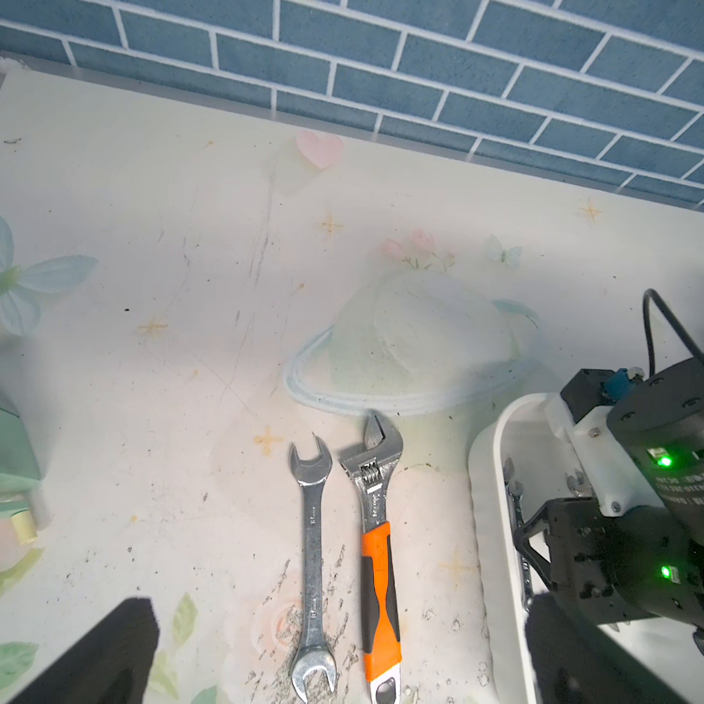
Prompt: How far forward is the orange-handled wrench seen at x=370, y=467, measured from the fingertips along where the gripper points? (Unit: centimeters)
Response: Approx. 19.8 cm

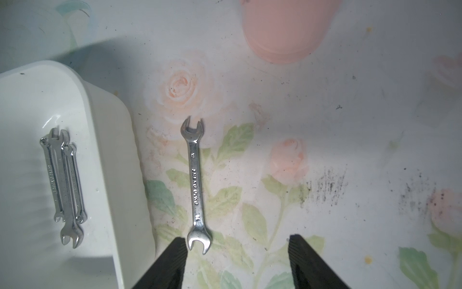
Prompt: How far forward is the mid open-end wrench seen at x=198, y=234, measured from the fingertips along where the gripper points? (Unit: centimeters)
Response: Approx. 6.8 cm

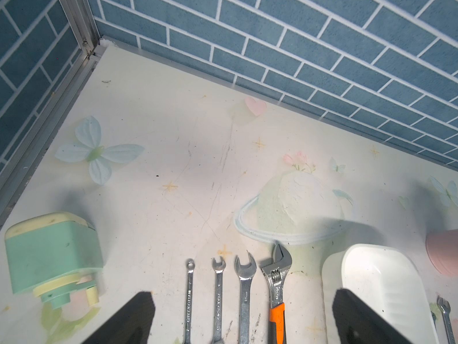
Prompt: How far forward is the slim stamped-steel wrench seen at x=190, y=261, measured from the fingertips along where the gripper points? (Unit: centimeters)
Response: Approx. 15.1 cm

